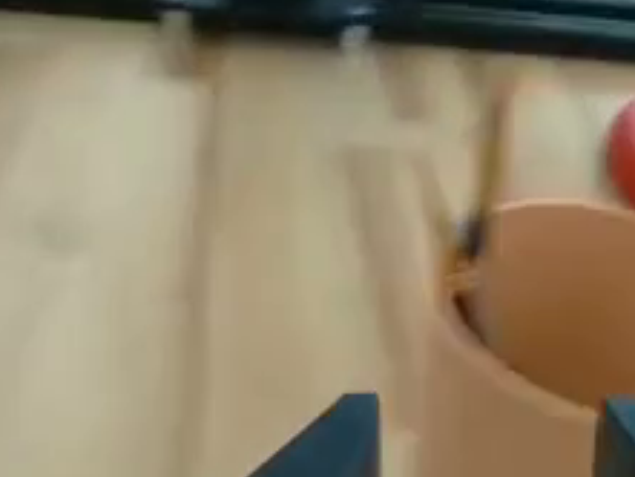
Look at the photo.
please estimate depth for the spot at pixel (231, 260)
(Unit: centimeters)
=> 40.9 cm
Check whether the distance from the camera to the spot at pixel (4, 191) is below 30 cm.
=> no
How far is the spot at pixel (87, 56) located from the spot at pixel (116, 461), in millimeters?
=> 302 mm
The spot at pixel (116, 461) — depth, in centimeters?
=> 31.5 cm
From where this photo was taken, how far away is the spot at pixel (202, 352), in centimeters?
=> 36.2 cm
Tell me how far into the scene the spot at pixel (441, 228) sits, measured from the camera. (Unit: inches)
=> 17.4 in
